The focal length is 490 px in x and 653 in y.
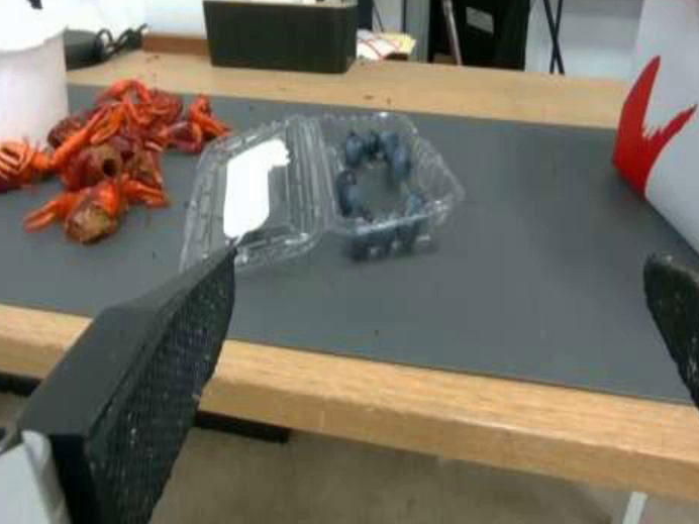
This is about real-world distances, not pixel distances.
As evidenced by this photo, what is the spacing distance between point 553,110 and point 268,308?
1.613 feet

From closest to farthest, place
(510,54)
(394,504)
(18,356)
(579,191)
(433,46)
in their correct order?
1. (18,356)
2. (579,191)
3. (394,504)
4. (510,54)
5. (433,46)

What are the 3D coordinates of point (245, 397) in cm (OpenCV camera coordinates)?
(-5.8, 5.7, 28.2)

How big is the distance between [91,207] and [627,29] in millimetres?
2970

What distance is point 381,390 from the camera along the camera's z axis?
272 millimetres

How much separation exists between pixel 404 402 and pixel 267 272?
0.140m

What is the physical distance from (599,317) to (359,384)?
16.4cm

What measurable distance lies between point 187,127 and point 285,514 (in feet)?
2.684

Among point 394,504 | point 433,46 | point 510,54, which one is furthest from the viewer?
point 433,46

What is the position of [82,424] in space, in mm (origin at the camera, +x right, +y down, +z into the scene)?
(-37, 17, 72)

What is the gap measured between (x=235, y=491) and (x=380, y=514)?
34.7 cm

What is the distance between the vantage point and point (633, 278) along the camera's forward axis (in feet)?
1.114

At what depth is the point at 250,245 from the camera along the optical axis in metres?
0.356

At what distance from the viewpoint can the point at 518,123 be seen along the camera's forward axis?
0.597m

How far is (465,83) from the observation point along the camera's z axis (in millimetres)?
750

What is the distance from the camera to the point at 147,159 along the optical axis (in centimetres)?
46.0

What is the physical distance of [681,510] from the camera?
1.109 m

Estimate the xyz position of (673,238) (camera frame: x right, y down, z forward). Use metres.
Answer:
(0.268, -0.014, 0.379)

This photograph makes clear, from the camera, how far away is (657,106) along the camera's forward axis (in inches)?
15.42

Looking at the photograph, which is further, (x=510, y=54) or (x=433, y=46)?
(x=433, y=46)

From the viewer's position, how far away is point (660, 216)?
407 mm

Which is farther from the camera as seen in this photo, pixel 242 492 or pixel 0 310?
pixel 242 492
